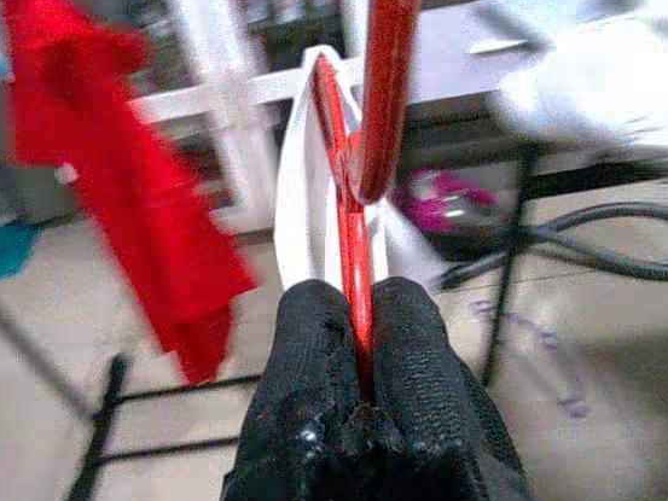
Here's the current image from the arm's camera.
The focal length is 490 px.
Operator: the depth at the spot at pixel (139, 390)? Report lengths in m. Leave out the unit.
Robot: 1.003
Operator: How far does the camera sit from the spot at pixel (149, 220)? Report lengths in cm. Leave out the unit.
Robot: 47.9
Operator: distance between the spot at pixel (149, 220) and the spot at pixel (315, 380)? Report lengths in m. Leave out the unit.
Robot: 0.453
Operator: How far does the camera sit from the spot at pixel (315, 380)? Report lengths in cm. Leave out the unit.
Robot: 6.5
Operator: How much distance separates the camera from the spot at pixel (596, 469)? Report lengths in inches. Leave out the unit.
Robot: 31.7
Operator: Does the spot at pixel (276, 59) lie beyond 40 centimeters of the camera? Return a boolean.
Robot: True
